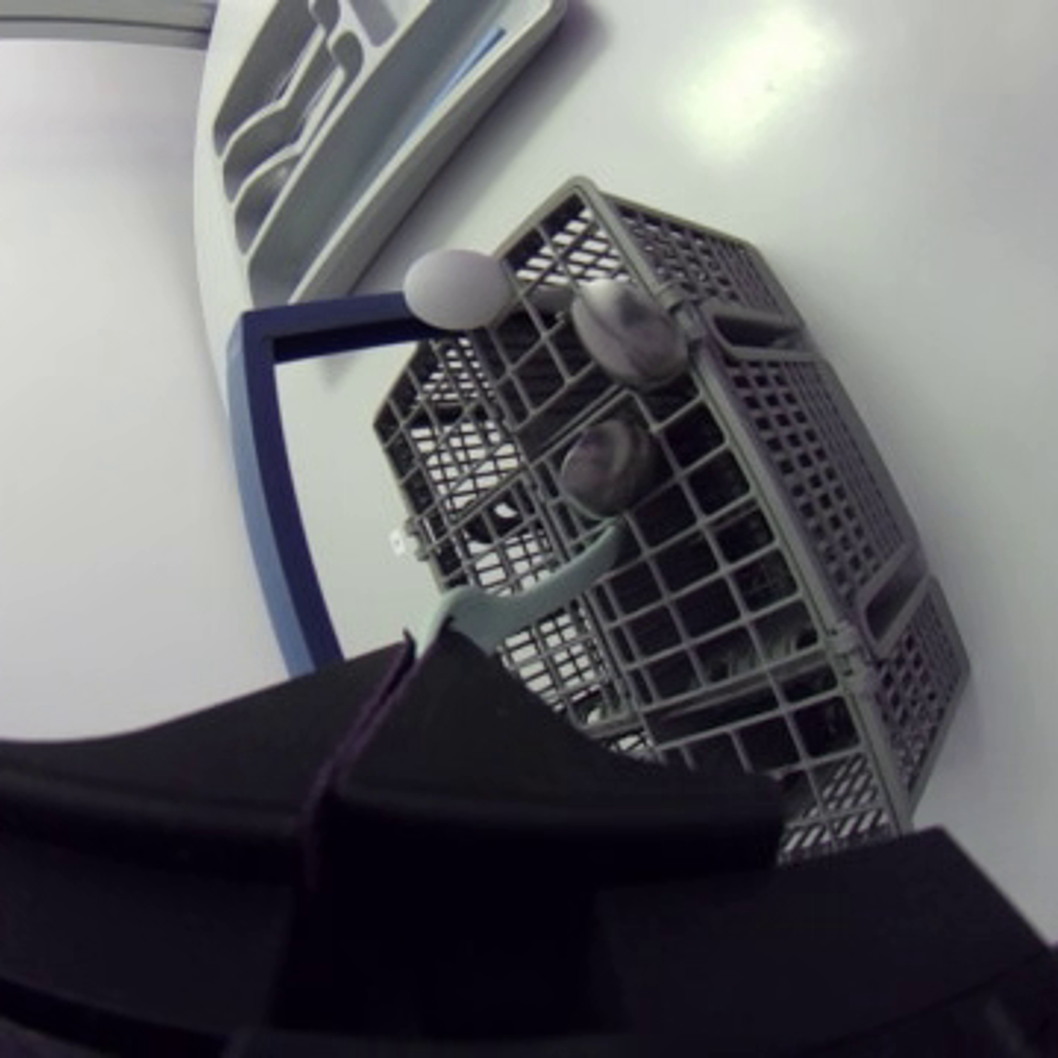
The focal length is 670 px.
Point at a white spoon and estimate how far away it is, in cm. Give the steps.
Location: (456, 286)
Edge pixels: (458, 251), (458, 330)
Size in the image = 330 - 251 = 79 px
Physical size ≈ 2.6 cm
Distance = focal length × physical size / size in the image = 670 × 2.6 / 79 = 22.1 cm
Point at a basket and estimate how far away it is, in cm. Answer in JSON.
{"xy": [768, 530], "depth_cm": 16.0}
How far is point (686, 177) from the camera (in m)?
0.278
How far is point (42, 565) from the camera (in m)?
0.603
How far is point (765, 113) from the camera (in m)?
0.239
